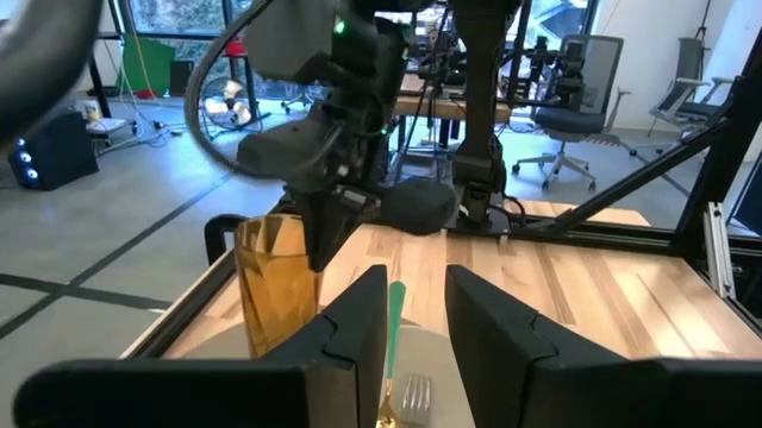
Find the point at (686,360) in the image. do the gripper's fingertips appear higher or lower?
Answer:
higher
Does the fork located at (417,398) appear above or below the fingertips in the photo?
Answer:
below
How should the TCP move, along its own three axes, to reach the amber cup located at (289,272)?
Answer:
left by 9.2 cm, down by 10.3 cm, forward by 20.0 cm
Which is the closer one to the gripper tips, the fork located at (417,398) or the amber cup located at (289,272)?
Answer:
the amber cup
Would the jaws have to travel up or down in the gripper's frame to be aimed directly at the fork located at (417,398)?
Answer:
down
